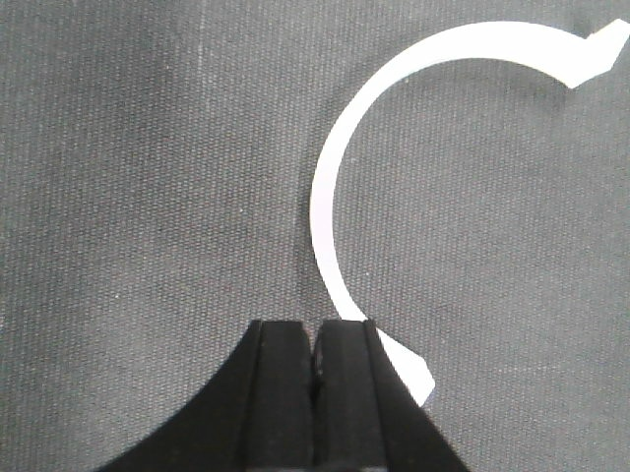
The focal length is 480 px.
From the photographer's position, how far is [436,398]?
0.222 metres

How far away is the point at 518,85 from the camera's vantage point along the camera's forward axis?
0.223 metres

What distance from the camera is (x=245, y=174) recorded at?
0.697 ft

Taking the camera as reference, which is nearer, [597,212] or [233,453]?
[233,453]

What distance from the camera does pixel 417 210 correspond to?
220mm

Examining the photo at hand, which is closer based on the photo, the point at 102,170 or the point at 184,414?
the point at 184,414

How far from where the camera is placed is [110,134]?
0.206 metres

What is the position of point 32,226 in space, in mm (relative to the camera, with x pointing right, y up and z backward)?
(-113, -6, -204)

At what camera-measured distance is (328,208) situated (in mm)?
204

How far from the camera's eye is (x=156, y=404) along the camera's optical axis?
8.33 inches

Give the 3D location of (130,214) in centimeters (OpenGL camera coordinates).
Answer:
(-7.5, -0.1, -20.8)

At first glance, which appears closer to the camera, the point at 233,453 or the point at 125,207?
the point at 233,453

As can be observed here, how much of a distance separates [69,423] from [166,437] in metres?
0.169

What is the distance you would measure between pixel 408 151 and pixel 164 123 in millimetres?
107

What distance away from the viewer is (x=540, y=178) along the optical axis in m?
0.226

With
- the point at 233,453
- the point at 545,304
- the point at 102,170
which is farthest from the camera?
the point at 545,304

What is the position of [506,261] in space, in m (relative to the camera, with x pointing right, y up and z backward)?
(0.092, -0.022, -0.225)

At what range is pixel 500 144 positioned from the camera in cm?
22.3

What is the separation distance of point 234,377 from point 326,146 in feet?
0.427

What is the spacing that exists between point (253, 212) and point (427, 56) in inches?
3.94

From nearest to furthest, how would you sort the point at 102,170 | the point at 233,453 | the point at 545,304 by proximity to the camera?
the point at 233,453 < the point at 102,170 < the point at 545,304

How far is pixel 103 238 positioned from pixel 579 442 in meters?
0.236

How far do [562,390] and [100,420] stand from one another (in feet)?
0.681
